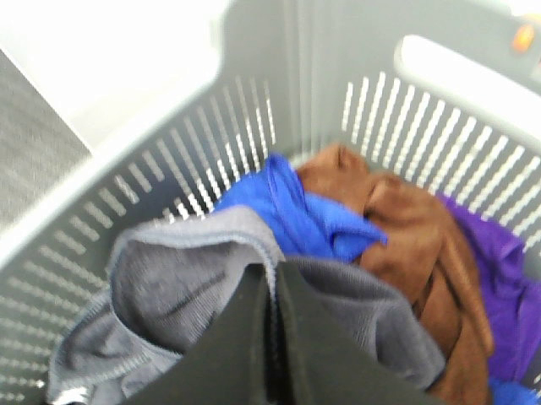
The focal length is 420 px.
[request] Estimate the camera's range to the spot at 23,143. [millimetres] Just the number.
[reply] 1346
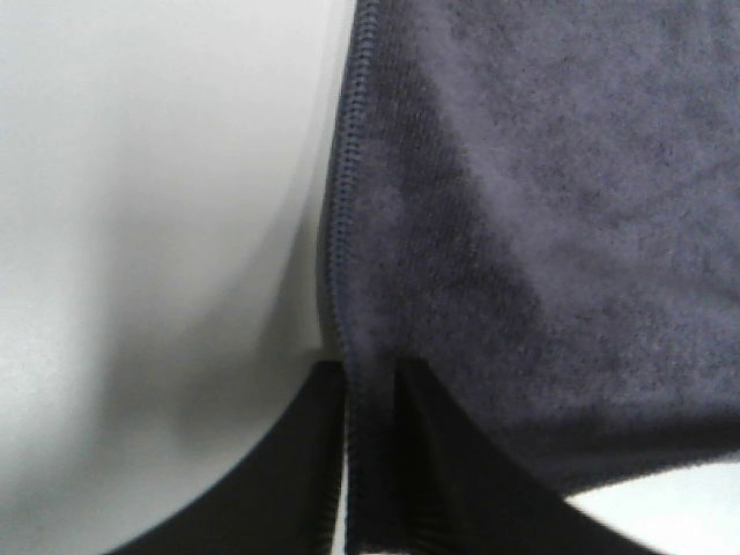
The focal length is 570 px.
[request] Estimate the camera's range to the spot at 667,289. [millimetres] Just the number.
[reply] 167
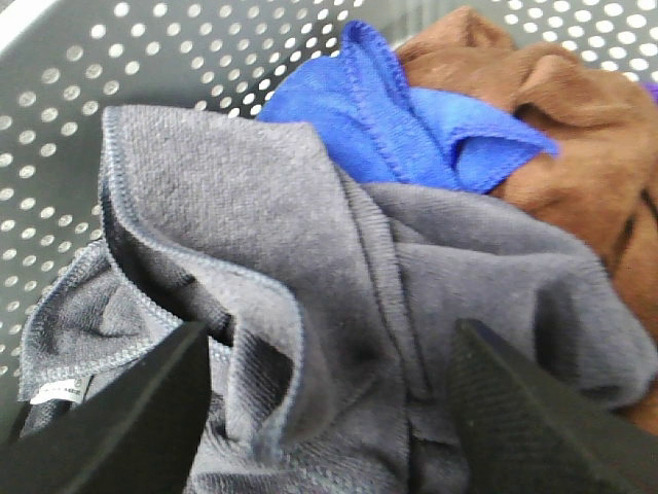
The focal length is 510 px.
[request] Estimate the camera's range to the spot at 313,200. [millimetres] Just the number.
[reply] 160
